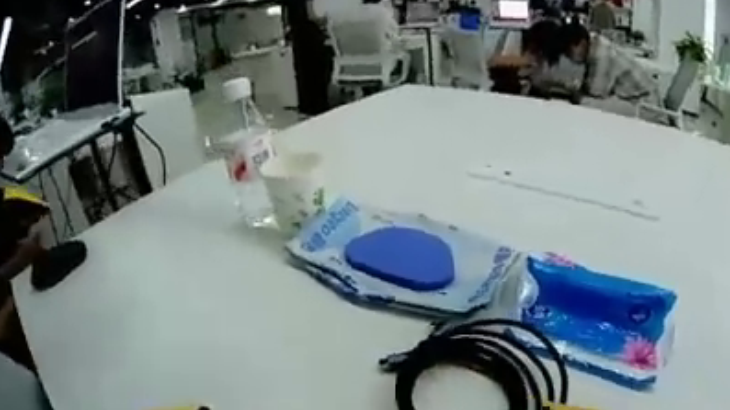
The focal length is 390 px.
From the image, the width of the paper cup at <295, 177> is estimated at 6.0 cm.
